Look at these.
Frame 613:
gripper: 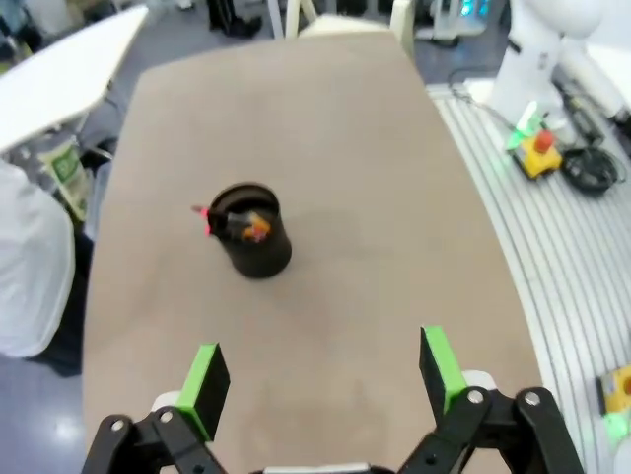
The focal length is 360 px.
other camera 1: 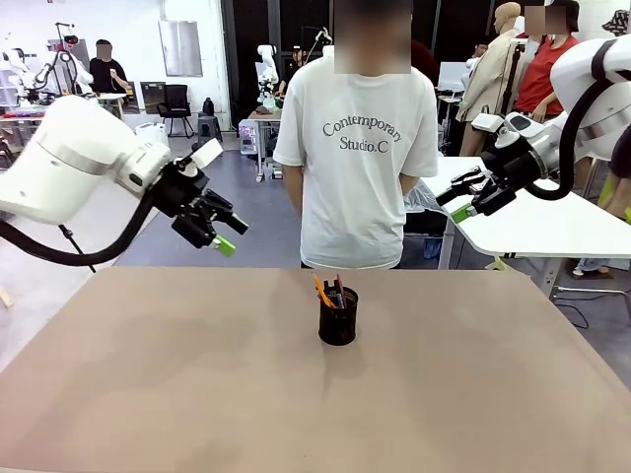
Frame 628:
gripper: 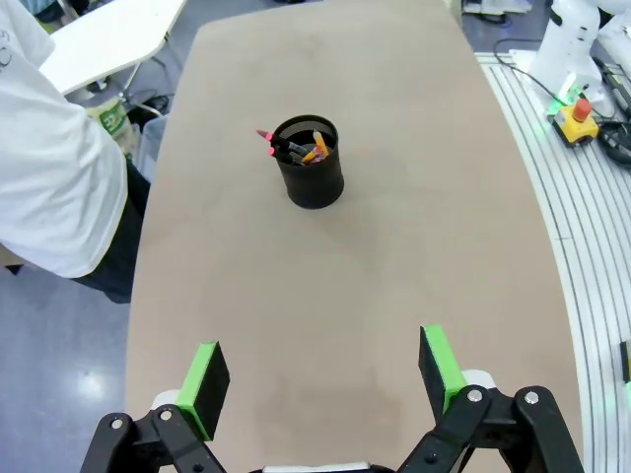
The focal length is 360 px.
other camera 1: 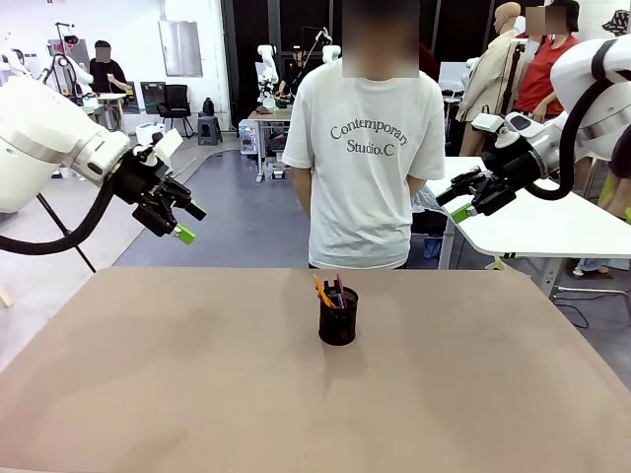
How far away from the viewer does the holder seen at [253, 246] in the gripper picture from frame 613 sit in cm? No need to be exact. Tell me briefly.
Around 38 centimeters.
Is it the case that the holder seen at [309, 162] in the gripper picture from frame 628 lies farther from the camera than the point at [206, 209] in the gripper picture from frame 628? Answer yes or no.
no
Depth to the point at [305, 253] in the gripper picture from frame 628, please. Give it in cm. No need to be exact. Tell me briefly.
I'd say 47 centimeters.
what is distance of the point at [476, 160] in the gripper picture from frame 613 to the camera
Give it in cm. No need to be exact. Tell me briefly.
About 69 centimeters from the camera.
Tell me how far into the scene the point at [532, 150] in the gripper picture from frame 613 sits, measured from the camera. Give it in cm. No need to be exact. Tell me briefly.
Maybe 63 centimeters.
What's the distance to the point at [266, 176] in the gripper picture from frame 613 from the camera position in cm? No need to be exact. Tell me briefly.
Depth: 53 centimeters.
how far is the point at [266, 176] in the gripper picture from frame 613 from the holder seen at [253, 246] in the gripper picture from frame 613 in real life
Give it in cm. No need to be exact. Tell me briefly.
Approximately 19 centimeters.
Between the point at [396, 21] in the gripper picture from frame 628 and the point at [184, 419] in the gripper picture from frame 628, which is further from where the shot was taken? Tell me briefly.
Farther: the point at [396, 21] in the gripper picture from frame 628
